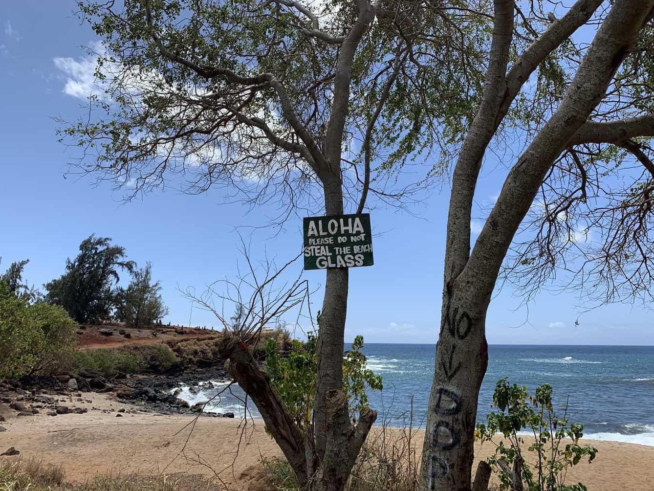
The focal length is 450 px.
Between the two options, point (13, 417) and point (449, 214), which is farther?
point (13, 417)

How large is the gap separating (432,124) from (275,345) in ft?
12.7

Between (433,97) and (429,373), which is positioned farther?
(429,373)

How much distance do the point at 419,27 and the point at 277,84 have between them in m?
2.33

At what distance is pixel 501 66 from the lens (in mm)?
3273

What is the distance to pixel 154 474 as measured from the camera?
601cm

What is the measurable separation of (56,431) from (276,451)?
534 centimetres

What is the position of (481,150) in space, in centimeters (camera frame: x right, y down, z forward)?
(109, -67, 318)

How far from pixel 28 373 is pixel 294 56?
1637 centimetres

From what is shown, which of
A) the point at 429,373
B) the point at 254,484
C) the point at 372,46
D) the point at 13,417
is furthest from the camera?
the point at 429,373

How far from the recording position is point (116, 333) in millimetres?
30758

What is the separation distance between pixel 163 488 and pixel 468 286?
12.3 feet

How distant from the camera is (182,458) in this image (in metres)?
7.08

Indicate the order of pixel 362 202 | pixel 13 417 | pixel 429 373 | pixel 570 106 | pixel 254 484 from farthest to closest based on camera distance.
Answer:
pixel 429 373
pixel 13 417
pixel 254 484
pixel 362 202
pixel 570 106

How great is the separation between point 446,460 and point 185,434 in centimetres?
822

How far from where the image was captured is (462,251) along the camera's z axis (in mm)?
3044

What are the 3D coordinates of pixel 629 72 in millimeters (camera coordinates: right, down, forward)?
(3674, -2096, 5437)

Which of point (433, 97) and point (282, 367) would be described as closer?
point (282, 367)

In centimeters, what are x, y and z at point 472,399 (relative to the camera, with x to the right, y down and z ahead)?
(88, 94, 272)

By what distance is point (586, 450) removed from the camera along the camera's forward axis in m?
3.58

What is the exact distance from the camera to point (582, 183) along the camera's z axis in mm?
5884

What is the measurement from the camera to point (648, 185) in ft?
20.4

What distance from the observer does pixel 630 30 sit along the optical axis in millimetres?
2669
